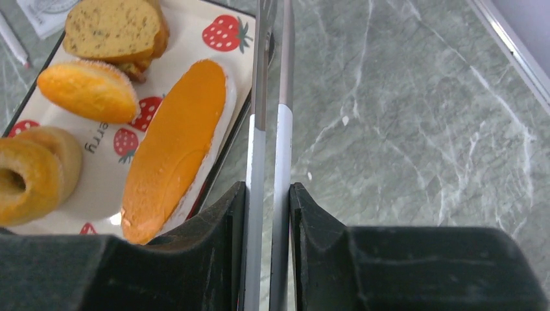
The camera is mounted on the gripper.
(1) Judging by the image, how wide do you think the golden-orange bread @ (85, 85) is, in mm?
Solution: 62
(2) Compute the real length of the golden-orange bread @ (85, 85). In mm, please.
Solution: 110
(3) what depth is the golden-orange bread @ (85, 85) at
In mm, please.
Solution: 291
(4) Which is farther away in this picture, the long orange loaf @ (174, 146) or the strawberry-print tray?
Solution: strawberry-print tray
